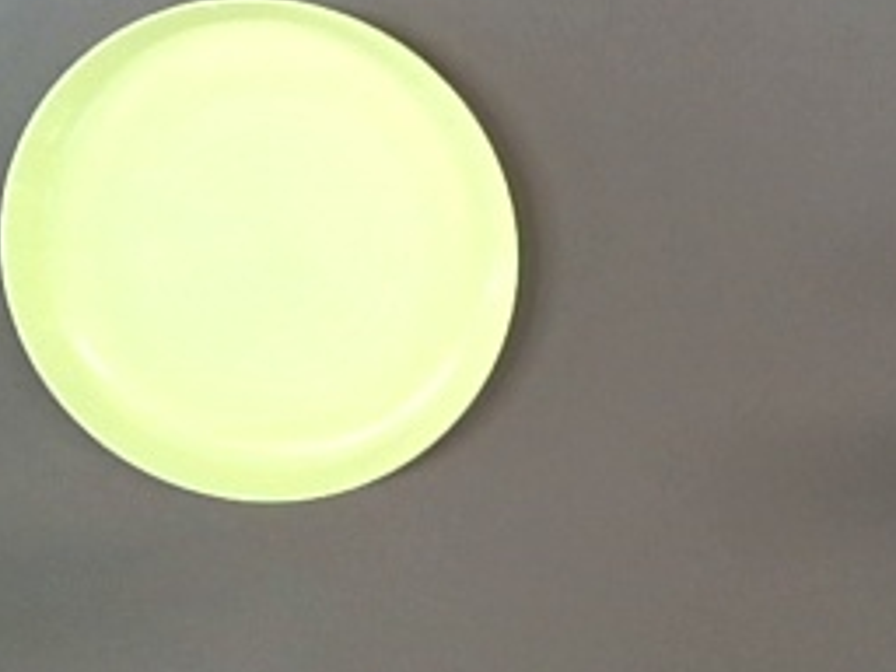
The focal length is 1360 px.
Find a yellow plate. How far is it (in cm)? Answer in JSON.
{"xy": [260, 243], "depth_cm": 50.0}
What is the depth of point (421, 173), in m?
0.496
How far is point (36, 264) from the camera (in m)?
0.494
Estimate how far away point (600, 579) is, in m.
0.535
